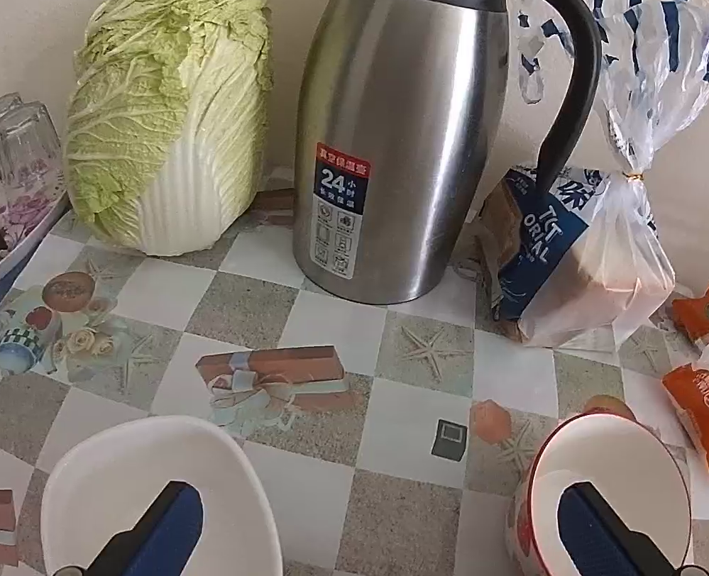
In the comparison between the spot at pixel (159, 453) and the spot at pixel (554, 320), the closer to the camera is the spot at pixel (159, 453).
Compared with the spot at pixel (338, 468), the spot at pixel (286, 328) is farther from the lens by 62 mm.
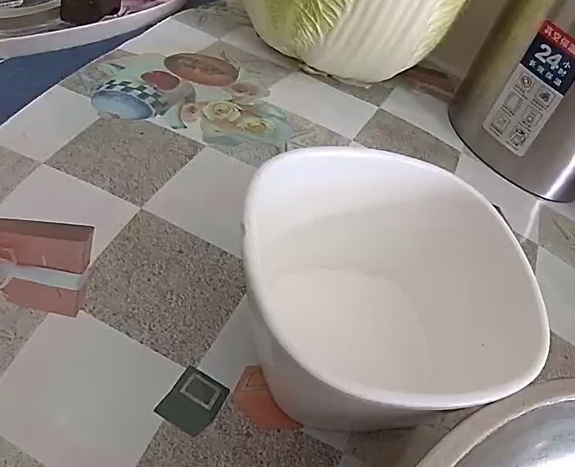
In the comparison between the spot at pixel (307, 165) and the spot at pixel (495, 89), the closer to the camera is the spot at pixel (307, 165).
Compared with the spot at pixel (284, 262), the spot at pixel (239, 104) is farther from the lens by 95 mm.
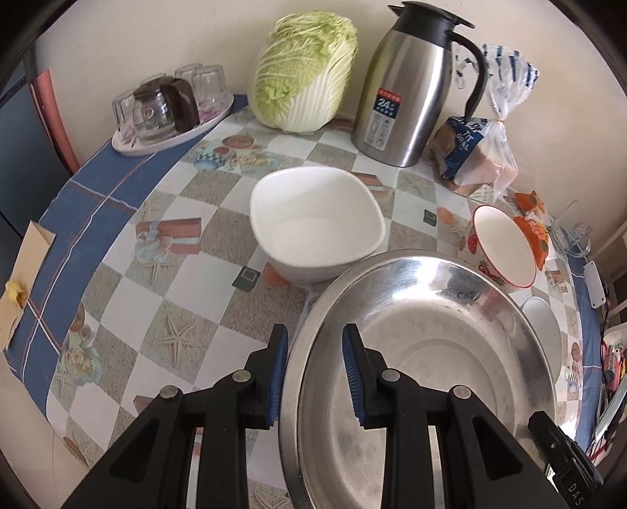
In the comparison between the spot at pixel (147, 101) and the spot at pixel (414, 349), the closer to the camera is the spot at pixel (414, 349).
